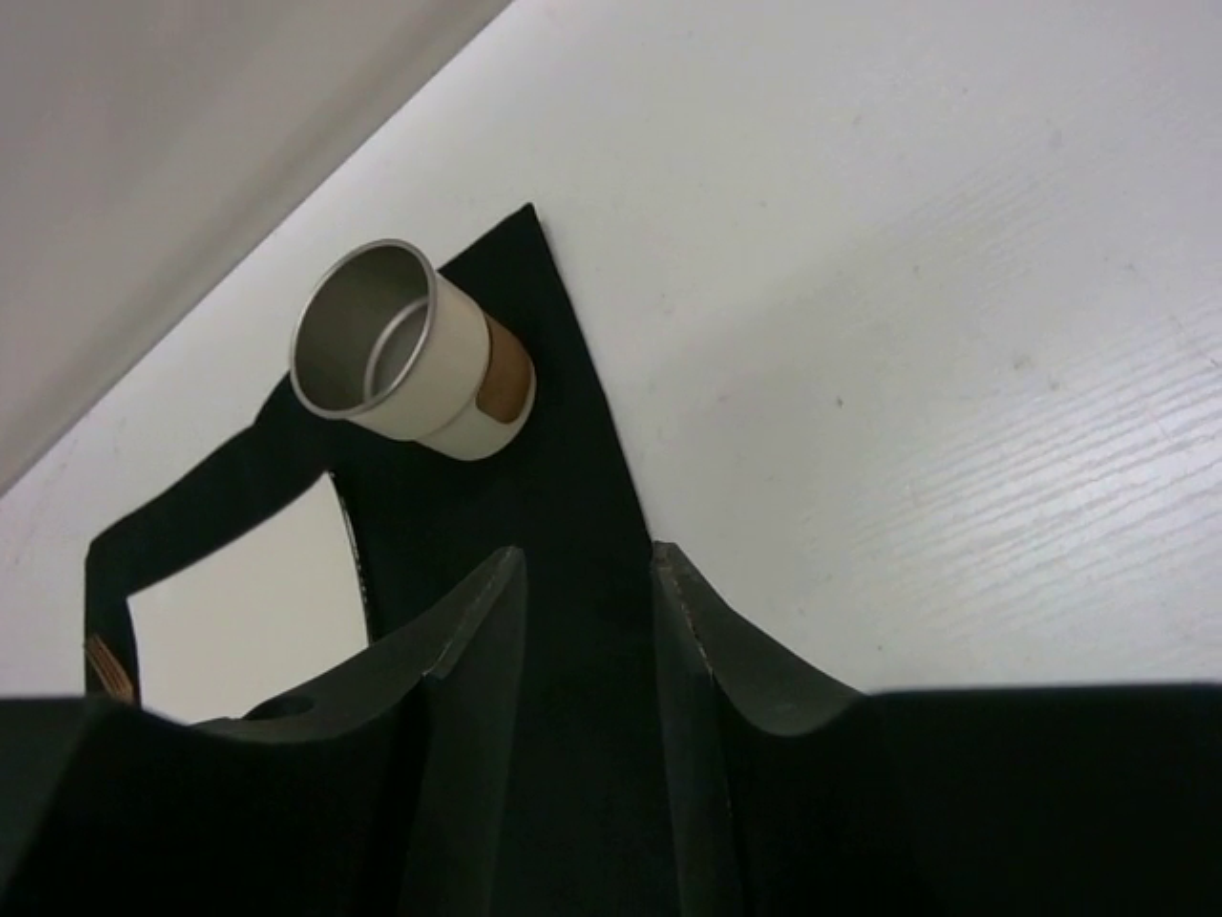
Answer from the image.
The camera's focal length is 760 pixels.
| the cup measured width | 67 millimetres. |
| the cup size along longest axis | 104 millimetres. |
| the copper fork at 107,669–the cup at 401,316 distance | 358 millimetres. |
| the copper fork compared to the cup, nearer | The cup. |
